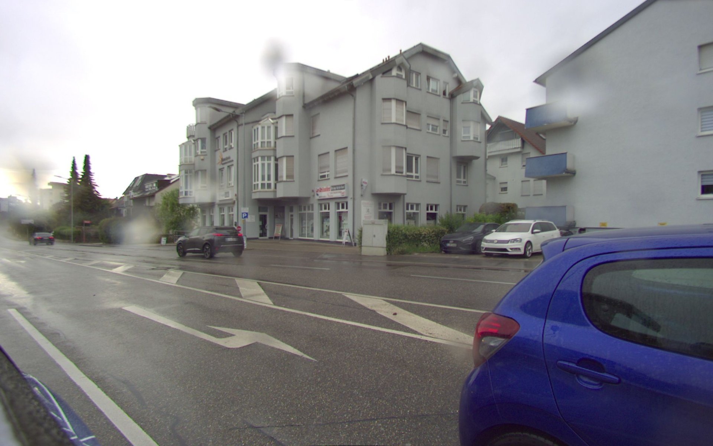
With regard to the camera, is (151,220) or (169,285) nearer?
(169,285)

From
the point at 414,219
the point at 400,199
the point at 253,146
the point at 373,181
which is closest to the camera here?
the point at 373,181

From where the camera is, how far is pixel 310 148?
1025 inches

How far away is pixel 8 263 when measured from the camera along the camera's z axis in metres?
17.9

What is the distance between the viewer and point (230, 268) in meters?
13.3

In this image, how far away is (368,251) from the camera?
652 inches

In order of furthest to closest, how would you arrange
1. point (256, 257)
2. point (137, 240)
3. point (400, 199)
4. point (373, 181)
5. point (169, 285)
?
point (137, 240) > point (400, 199) > point (373, 181) > point (256, 257) > point (169, 285)

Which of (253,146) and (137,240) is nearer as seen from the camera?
(253,146)

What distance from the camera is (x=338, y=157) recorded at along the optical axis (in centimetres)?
2354

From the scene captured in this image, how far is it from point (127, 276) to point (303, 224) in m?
16.7

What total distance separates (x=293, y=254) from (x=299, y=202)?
29.0 ft

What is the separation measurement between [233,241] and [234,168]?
14.3 meters

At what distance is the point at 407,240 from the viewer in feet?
57.2

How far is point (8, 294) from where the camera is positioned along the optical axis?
876 centimetres

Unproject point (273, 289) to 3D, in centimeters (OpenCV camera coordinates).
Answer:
(-620, 522, 2949)

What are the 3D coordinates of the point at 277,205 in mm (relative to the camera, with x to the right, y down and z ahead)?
(-5993, -1317, 30278)

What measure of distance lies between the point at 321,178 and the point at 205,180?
1339 cm

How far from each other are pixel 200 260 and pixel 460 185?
1926 cm

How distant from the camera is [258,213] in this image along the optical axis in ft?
96.4

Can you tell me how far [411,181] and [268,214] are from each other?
39.5 feet

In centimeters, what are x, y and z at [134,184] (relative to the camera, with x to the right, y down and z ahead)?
(-4404, -728, 7557)

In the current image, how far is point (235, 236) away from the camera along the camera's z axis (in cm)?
1650

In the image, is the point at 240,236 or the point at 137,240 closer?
the point at 240,236
